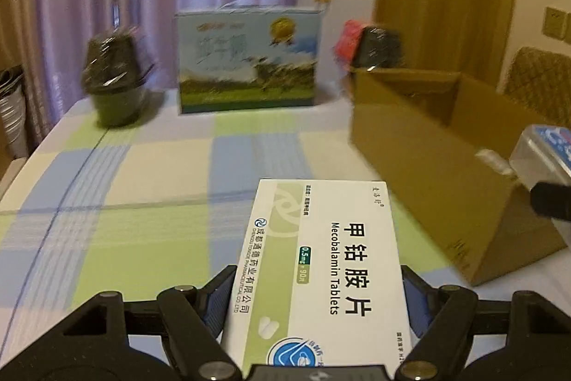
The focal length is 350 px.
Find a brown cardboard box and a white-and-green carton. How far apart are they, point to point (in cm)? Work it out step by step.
Brown cardboard box: at (421, 126), depth ≈ 37.0 cm
White-and-green carton: at (318, 293), depth ≈ 12.9 cm
Offset in the image plane ≈ 15.8 cm
Depth offset = 37.0 - 12.9 = 24.1 cm
Straight-line distance = sqrt(offset in the image plane^2 + depth offset^2) = sqrt(15.8^2 + 24.1^2) = 28.8 cm
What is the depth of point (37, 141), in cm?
127.9
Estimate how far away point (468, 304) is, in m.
0.086
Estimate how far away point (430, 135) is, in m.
0.356
